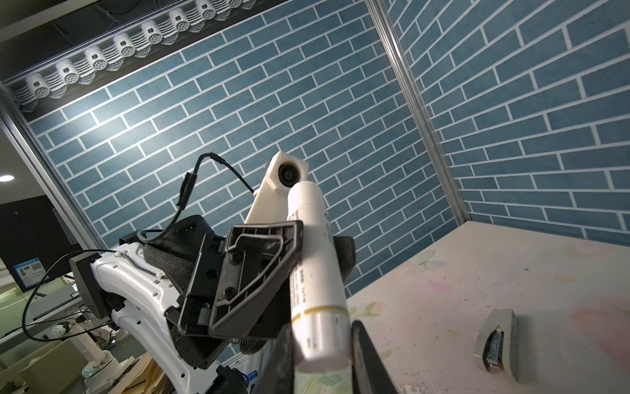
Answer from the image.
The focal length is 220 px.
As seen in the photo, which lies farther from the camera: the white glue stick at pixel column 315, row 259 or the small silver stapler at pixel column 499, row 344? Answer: small silver stapler
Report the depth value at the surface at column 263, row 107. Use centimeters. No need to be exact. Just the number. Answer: 67
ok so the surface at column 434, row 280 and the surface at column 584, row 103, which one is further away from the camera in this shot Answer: surface at column 434, row 280
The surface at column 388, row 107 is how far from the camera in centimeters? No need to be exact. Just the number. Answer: 73
